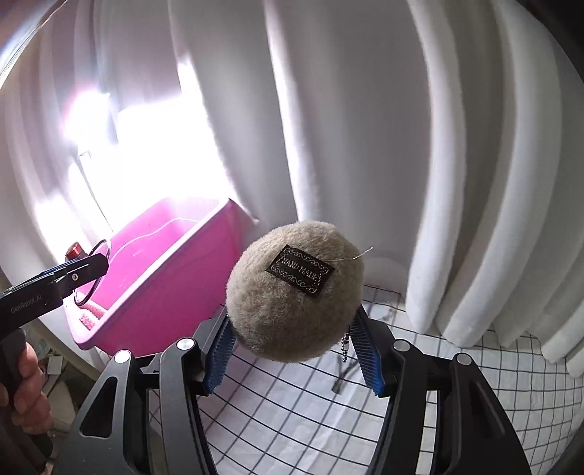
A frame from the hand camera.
Question: For the black grid to reach the beige plush ball, which vertical direction in the image does it need to move?
1) down
2) up
Answer: 2)

Question: Check this for me: is the beige plush ball narrower than 4 centimetres?
1) Yes
2) No
Answer: 2)

Question: The black grid stays put while the beige plush ball is moved to it. Is that move closer to the camera or farther from the camera?
1) closer
2) farther
Answer: 2)

